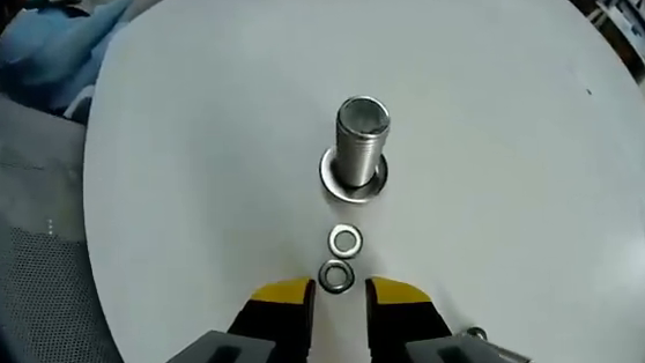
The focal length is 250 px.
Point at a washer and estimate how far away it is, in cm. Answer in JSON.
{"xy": [343, 229], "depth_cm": 13.0}
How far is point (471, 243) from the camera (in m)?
0.124
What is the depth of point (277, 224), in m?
0.132
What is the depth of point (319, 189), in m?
0.139
